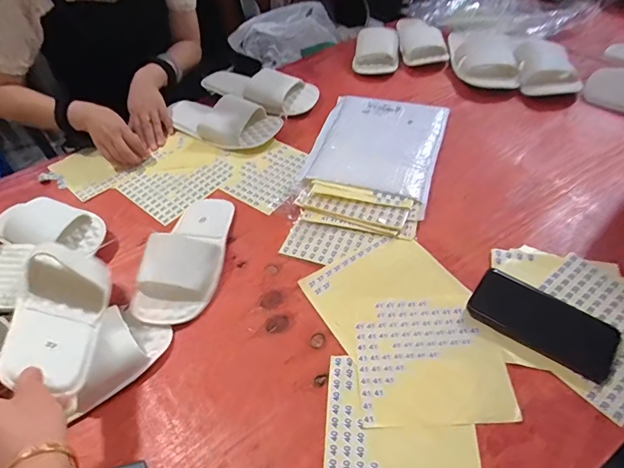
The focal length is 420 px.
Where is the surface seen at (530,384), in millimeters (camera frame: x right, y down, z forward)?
(245, 169, 470)

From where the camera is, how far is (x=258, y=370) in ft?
1.62

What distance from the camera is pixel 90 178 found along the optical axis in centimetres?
77.5

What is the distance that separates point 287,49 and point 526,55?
53.0 centimetres

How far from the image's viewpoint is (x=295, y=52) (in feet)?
3.34

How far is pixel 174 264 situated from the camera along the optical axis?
1.833ft

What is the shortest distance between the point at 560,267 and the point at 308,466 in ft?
1.35

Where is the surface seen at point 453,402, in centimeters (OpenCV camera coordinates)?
(15.6, 18.6, 46.3)

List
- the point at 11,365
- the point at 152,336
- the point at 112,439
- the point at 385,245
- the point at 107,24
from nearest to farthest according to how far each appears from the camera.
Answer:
the point at 11,365, the point at 112,439, the point at 152,336, the point at 385,245, the point at 107,24

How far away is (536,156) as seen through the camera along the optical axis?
722mm

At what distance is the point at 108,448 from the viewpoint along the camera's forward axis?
45.9 centimetres

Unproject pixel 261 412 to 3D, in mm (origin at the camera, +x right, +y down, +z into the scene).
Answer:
(-56, 198, 468)

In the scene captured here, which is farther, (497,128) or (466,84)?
(466,84)

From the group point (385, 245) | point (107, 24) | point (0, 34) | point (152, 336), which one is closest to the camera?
point (152, 336)

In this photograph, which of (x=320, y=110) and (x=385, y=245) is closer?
(x=385, y=245)

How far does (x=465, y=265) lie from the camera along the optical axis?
0.59m

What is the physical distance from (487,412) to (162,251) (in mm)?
436

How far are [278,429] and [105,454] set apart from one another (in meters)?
0.19

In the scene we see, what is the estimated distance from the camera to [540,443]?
0.43 meters

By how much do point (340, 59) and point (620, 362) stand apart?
0.83 m

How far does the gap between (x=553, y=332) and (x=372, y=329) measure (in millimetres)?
219

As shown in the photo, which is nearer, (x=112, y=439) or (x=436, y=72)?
(x=112, y=439)

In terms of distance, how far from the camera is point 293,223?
0.65 meters
